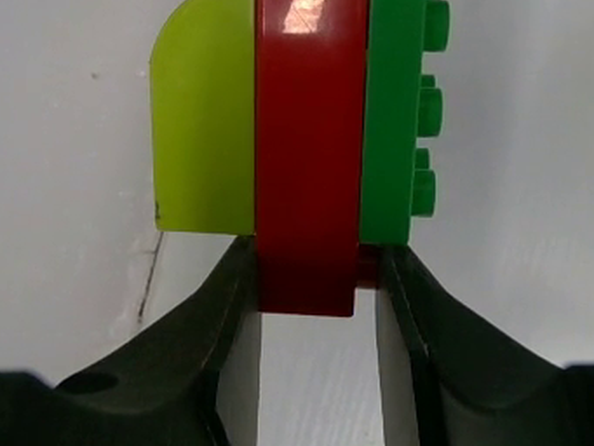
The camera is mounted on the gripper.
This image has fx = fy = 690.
As seen in the photo, which lies farther from the camera: the point at x=335, y=302 or the point at x=147, y=122? the point at x=147, y=122
As seen in the photo, which lies farther from the camera: the point at x=168, y=250 or the point at x=361, y=42? the point at x=168, y=250
As seen in the photo, which lies farther from the camera: the point at x=436, y=32 or the point at x=136, y=209? the point at x=136, y=209
